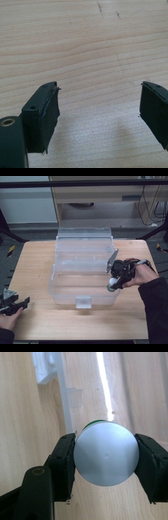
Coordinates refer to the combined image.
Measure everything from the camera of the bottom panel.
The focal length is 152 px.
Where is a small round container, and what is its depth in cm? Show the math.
Pixel: (106, 453)
Opposite edges: (106, 420), (106, 485)
Apparent span = 485 - 420 = 65 px
Real span ≈ 4.0 cm
Distance = focal length × real span / apparent span = 152 × 4.0 / 65 = 9.4 cm
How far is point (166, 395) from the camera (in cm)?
26.6
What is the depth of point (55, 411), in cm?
25.5
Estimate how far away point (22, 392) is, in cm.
25.2
